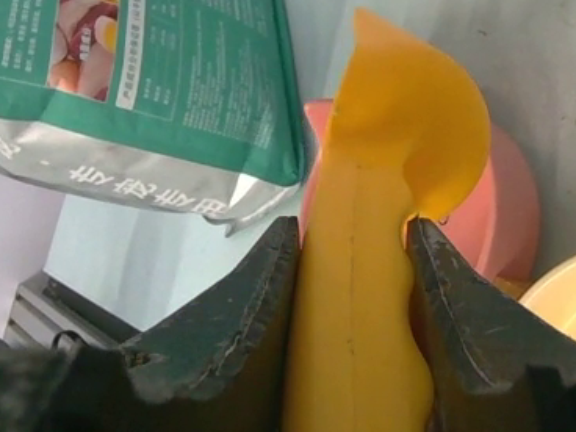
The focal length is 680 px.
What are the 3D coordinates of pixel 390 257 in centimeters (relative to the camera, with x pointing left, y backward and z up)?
(-1.9, -12.5, -0.8)

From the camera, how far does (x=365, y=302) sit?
11.4 centimetres

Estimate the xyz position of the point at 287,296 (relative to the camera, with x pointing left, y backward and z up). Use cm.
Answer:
(0.0, -10.7, -1.2)

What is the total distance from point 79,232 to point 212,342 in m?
0.69

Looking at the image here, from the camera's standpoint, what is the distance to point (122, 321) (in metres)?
0.62

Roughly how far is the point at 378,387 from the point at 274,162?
307mm

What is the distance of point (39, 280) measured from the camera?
0.81 metres

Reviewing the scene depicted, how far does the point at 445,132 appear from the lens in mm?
174

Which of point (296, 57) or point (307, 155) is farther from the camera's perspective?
point (296, 57)

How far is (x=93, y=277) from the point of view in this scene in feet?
2.26

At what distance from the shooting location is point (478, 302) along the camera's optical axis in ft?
0.31

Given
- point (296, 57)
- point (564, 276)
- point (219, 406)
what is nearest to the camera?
point (219, 406)

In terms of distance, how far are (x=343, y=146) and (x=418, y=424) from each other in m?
0.08

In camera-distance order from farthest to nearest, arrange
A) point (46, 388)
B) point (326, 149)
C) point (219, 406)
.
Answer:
point (326, 149), point (219, 406), point (46, 388)

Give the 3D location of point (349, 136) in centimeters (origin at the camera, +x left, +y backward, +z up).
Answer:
(-1.5, -16.1, 1.9)

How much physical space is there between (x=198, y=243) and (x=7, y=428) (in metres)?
0.52

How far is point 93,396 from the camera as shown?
40 millimetres

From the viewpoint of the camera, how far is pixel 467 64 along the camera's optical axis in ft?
1.18

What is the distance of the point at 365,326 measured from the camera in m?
0.11

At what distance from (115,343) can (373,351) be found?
0.55 m

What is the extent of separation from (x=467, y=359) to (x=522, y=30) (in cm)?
30.1

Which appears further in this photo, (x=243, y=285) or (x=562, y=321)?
(x=562, y=321)

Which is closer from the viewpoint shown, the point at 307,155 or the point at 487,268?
the point at 487,268
